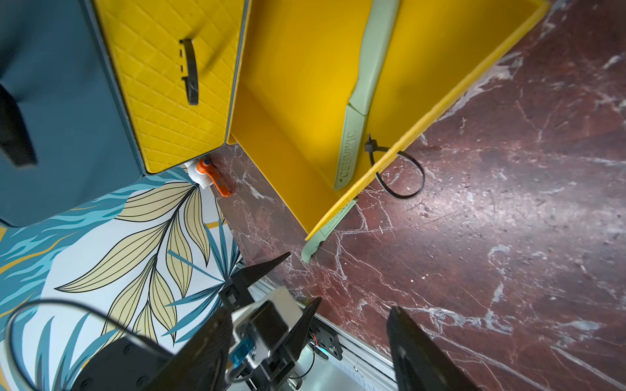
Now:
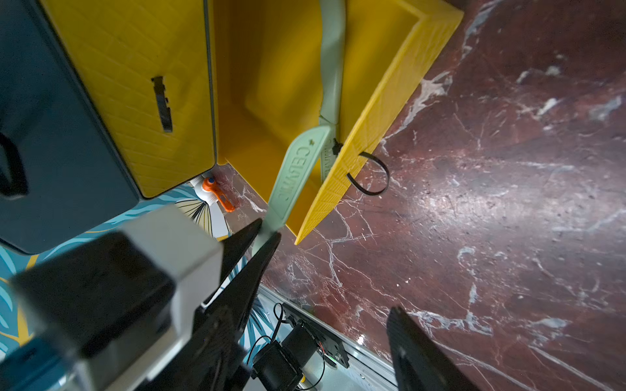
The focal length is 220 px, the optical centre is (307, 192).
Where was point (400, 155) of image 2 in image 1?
[441, 144]
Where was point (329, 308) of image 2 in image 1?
[328, 301]
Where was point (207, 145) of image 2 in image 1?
[223, 117]
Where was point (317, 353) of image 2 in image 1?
[308, 345]
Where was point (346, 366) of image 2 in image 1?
[339, 358]
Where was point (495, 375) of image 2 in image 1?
[506, 373]
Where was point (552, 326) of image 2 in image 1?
[582, 328]
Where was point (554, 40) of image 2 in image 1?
out of view
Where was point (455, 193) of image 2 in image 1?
[499, 188]
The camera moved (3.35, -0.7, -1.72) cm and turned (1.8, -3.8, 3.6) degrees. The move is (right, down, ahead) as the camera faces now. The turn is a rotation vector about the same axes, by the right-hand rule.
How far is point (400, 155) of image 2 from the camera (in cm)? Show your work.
Same point in image 1: (441, 144)
Lens distortion: small
With the camera's turn undone = (441, 144) rotated by (-1.8, 3.8, -3.6) degrees = (458, 140)
Shift in x = 458 - 400 = 58 px
Pixels from centre = 458 - 307 = 151 px
Depth = (focal length · move right - pixels from centre · move ahead) / shift = (220 · 3.35 - 151 · (-1.72)) / 58 = (737 - (-259.72)) / 58 = 996.72 / 58 = 17.2 cm
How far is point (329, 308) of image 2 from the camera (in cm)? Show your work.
Same point in image 1: (328, 301)
Lens distortion: small, but non-square pixels can throw off triangulation
Depth ≈ 39.3 cm
